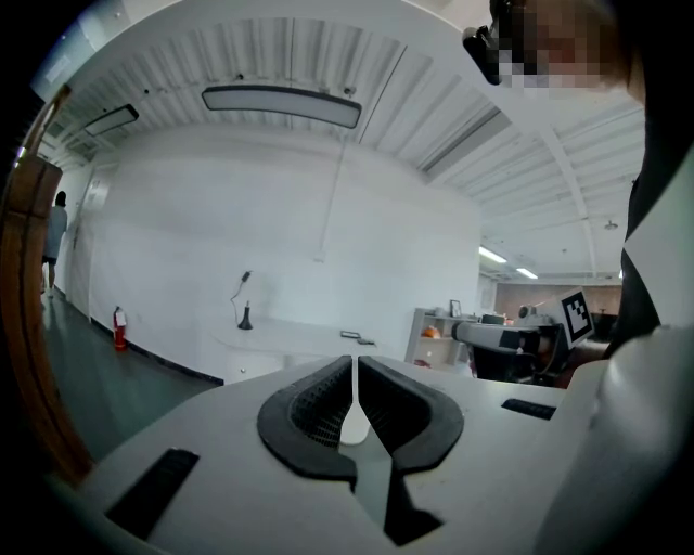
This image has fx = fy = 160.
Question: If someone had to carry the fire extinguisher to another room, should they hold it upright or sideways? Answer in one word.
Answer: Upright

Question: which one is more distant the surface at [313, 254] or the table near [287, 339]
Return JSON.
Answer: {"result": "surface at [313, 254]"}

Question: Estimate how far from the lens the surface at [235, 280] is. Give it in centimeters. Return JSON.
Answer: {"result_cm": 121}

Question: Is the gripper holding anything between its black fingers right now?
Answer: No, the gripper doesn't appear to be holding anything.

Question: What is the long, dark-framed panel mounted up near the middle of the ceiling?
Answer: A ceiling light

